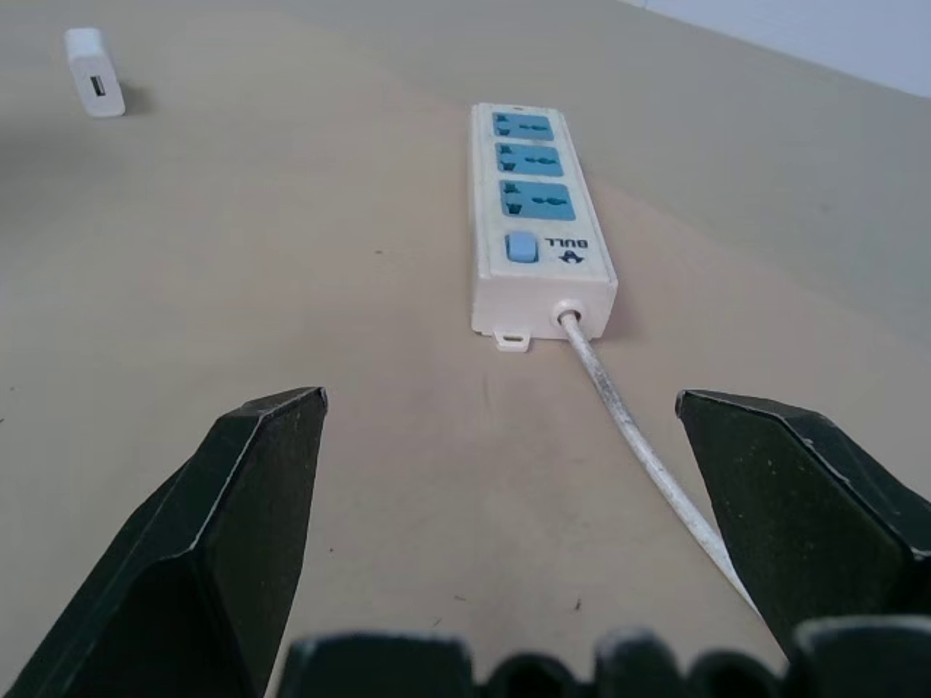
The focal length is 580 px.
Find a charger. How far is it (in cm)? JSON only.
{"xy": [96, 71], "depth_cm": 34.5}
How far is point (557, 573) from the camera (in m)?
0.18
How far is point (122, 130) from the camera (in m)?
0.35
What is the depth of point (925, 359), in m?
0.28
